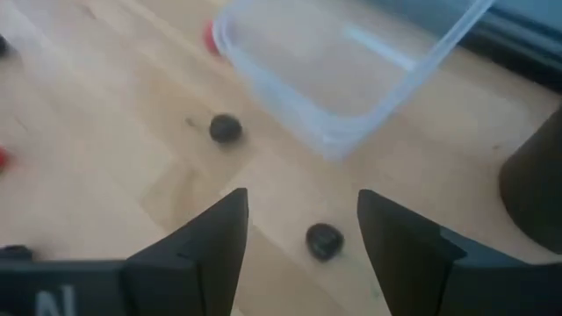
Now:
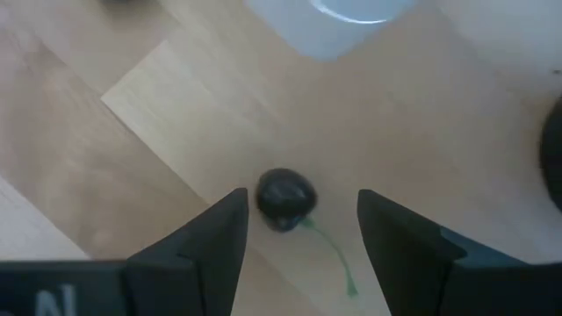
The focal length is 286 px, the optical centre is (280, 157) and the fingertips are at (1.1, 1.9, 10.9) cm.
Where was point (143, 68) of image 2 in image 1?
[241, 175]
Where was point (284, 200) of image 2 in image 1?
[323, 239]
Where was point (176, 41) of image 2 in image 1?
[259, 159]
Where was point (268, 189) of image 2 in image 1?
[313, 234]
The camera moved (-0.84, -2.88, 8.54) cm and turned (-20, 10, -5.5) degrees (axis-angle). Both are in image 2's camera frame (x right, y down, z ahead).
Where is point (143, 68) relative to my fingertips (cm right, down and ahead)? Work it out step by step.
Match in image 1: (241, 175)
Lens distortion: small
With the camera's turn undone = (241, 175) rotated by (20, -10, 5.5) degrees = (188, 64)
Disparity in x = 188 − 143 = 45 px
Pixels from centre = 188 − 280 = -92 px
Depth = (focal length × move right − pixels from centre × move ahead) / disparity = (286 × (-0.84) − (-92) × 8.54) / 45 = (-240.24 − (-785.68)) / 45 = 545.44 / 45 = 12.1 cm
Right of the camera = (x − centre x) × depth / focal length = (143 − 280) × 12.1 / 286 = -5.8 cm
Down from the camera = (y − centre y) × depth / focal length = (68 − 157) × 12.1 / 286 = -3.8 cm
From the fingertips = (right, down, depth) − fingertips = (-5.8, -3.8, 12.1) − (1.1, 1.9, 10.9) = (-6.9, -5.7, 1.2) cm
Is that point where the fingertips would close? no
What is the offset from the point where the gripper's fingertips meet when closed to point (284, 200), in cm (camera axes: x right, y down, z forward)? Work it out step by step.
Match in image 1: (323, 239)
Lens distortion: small
With the camera's turn undone = (323, 239) rotated by (20, -10, 5.5) degrees = (269, 138)
Disparity in y = 138 − 200 = -62 px
Pixels from centre = 138 − 157 = -19 px
Depth = (focal length × move down − pixels from centre × move ahead) / disparity = (286 × (-2.88) − (-19) × 8.54) / (-62) = (-823.68 − (-162.26)) / (-62) = -661.42 / (-62) = 10.7 cm
Right of the camera = (x − centre x) × depth / focal length = (284 − 280) × 10.7 / 286 = 0.1 cm
Down from the camera = (y − centre y) × depth / focal length = (200 − 157) × 10.7 / 286 = 1.6 cm
From the fingertips = (right, down, depth) − fingertips = (0.1, 1.6, 10.7) − (1.1, 1.9, 10.9) = (-1.0, -0.3, -0.2) cm
Is that point where the fingertips would close? yes
